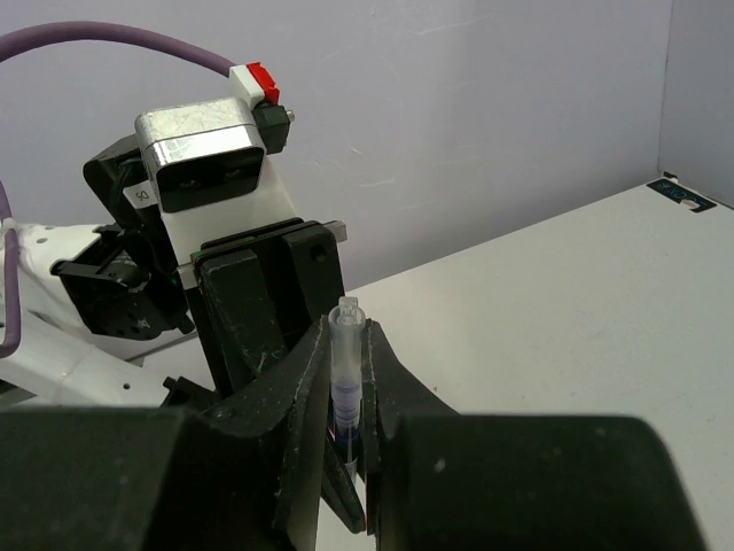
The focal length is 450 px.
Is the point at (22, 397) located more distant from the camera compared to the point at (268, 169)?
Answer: yes
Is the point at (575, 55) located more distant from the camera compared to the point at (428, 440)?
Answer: yes
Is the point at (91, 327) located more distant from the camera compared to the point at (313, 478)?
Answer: yes
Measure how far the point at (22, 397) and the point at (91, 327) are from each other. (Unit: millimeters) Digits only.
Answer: 408
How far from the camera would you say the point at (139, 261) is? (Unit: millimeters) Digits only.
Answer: 277
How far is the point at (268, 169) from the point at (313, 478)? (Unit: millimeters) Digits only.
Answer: 143
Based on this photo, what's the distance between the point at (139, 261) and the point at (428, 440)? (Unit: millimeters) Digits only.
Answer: 285
